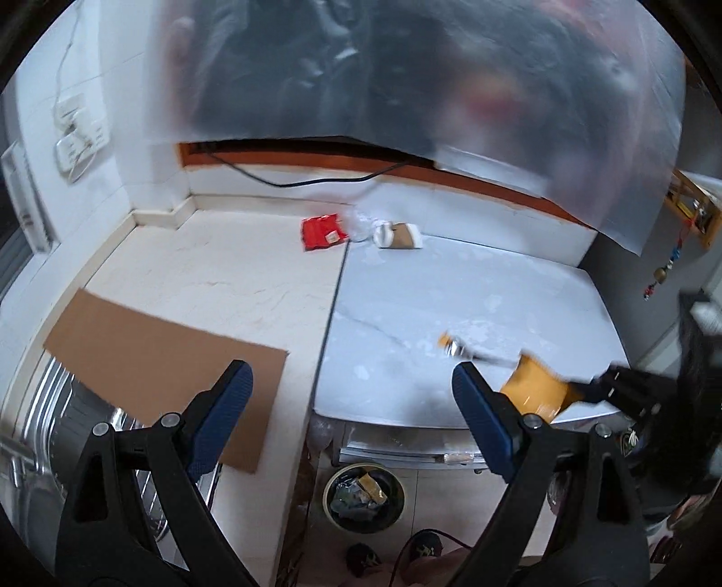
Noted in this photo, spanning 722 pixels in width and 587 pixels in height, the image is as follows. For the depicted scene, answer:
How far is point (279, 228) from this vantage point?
1.856 feet

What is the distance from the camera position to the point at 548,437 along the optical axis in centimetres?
5.7

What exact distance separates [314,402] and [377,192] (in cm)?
40.7

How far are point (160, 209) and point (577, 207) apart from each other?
37.05 inches

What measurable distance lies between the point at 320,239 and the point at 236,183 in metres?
0.251

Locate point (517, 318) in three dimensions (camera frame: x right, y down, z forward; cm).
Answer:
(29.5, 5.5, 44.6)

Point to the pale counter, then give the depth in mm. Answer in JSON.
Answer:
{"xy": [451, 297], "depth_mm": 466}

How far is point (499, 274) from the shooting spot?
1.721 ft

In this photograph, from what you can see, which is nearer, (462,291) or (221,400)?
(221,400)

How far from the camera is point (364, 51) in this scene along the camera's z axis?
1.002 feet

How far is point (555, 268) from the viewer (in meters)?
0.565

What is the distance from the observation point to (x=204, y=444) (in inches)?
2.57

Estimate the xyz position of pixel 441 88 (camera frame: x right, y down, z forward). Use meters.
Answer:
(0.132, -0.312, 0.335)

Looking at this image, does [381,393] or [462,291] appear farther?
[462,291]

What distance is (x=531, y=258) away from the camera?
0.580m

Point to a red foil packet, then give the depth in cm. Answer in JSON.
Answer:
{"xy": [323, 231], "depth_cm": 53.5}

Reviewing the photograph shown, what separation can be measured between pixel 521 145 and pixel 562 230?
0.274 m

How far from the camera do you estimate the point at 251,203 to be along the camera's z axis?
0.590 meters

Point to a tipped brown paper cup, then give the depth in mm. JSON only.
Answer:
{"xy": [400, 235], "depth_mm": 534}

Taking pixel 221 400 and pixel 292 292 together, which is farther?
pixel 292 292
